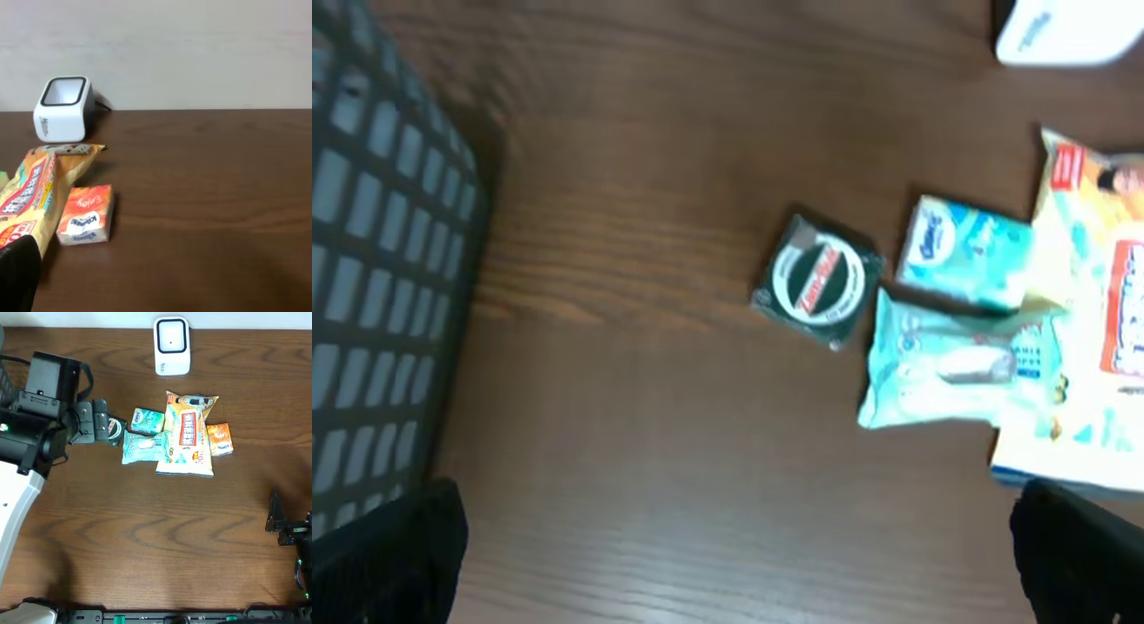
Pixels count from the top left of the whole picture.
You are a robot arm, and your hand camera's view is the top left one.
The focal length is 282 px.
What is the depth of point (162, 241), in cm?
30.5
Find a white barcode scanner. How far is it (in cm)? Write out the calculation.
Position in the image: (62, 107)
Opposite edges: (34, 109), (95, 109)
Span in pixels = 95 - 34 = 61 px
Real span ≈ 10.9 cm
Distance from the camera = focal length × real span / span in pixels = 282 × 10.9 / 61 = 50.4 cm
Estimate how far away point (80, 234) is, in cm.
29.1
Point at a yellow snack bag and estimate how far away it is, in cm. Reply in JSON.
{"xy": [16, 208], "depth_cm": 30.9}
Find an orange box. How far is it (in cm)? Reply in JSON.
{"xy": [85, 215], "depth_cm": 30.5}
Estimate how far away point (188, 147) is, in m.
0.475
